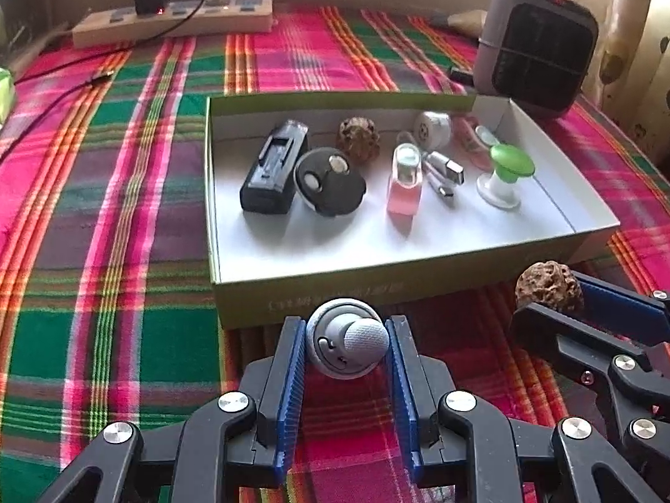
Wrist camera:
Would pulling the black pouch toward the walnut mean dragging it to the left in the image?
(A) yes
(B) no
B
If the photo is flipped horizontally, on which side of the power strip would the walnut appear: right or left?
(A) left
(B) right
A
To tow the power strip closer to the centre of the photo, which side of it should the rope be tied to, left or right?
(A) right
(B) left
A
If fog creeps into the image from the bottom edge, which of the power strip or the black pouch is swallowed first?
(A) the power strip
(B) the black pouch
B
